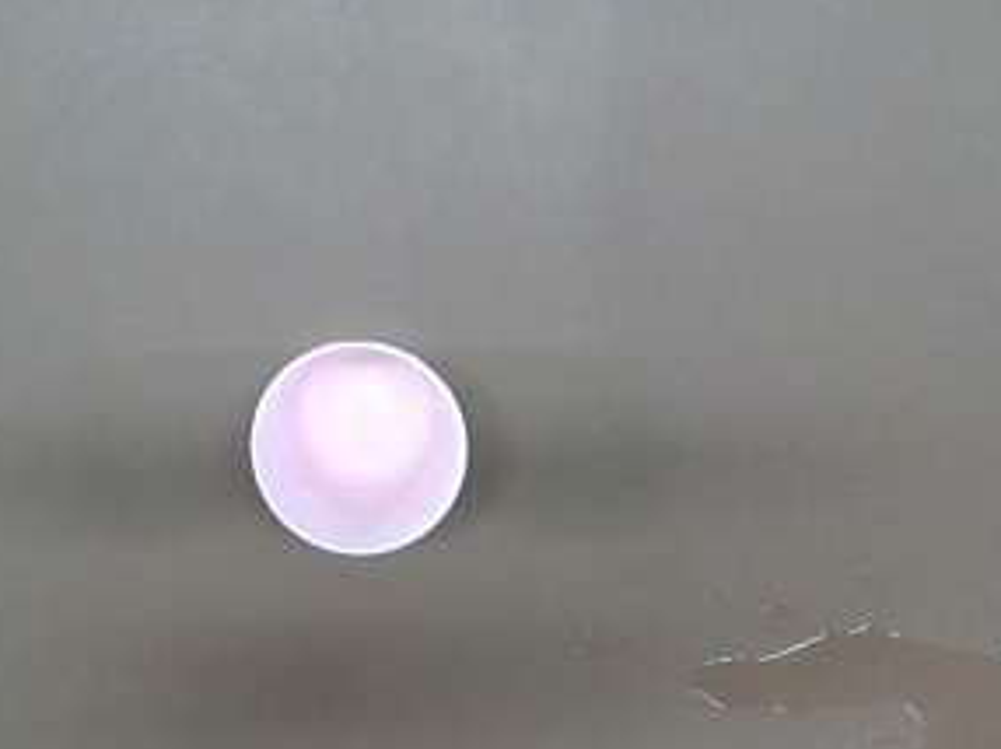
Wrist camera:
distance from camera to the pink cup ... 556 mm
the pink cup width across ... 83 mm
